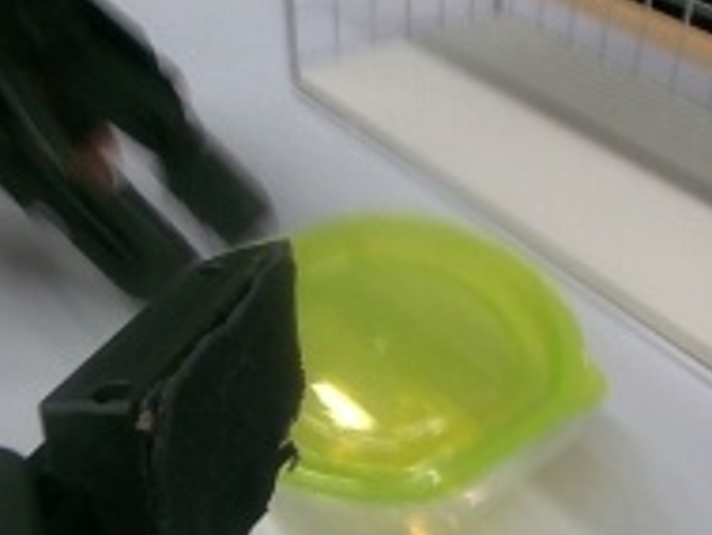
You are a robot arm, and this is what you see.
Input: Range to the surface at (62,13)?
A. 18.6 cm
B. 28.1 cm
C. 8.2 cm
D. 12.4 cm
Output: B
Input: Range to the surface at (77,197)?
A. 85.8 cm
B. 25.7 cm
C. 46.9 cm
D. 14.1 cm
Output: B
Input: Range to the surface at (197,194)?
A. 16.9 cm
B. 29.9 cm
Output: B
Input: Range to the surface at (597,348)?
A. 46.6 cm
B. 71.8 cm
C. 30.2 cm
D. 19.6 cm
Output: C
